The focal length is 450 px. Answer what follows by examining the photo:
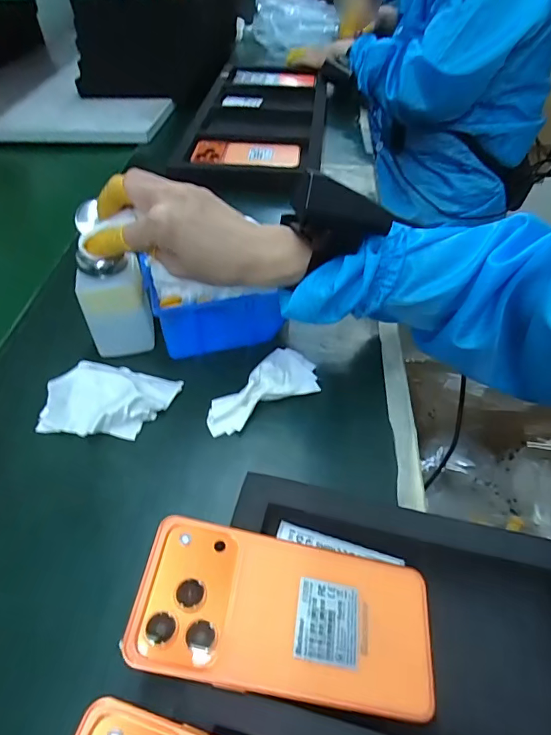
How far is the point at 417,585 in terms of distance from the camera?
0.268 meters

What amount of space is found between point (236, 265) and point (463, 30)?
644 mm

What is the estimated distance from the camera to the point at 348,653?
23.9cm

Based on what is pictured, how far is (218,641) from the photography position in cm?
22.9

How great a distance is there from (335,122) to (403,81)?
0.404 feet

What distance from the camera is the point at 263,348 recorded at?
0.427 metres

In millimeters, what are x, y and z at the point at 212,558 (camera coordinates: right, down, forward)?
(-36, 108, 253)

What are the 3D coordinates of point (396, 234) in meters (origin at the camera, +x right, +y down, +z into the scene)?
(0.092, -0.101, 0.340)

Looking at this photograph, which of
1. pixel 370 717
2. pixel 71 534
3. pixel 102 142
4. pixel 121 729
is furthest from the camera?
pixel 102 142

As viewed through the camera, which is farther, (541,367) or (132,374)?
(132,374)

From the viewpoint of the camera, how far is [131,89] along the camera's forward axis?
805mm

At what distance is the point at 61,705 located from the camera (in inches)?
9.80

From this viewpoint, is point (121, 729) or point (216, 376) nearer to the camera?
point (121, 729)

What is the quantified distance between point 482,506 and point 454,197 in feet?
1.976

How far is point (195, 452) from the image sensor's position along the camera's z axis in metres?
0.348

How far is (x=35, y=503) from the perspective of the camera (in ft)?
1.064

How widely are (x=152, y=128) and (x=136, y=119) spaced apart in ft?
0.112

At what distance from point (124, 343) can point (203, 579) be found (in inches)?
9.11

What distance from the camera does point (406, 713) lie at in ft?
0.744

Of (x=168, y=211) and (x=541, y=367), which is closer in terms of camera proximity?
(x=168, y=211)

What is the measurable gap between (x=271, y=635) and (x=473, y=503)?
62.7cm

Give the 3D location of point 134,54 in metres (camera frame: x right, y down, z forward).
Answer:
(-0.242, -0.534, 0.763)

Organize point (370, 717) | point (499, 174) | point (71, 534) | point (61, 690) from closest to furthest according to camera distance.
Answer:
point (370, 717) → point (61, 690) → point (71, 534) → point (499, 174)
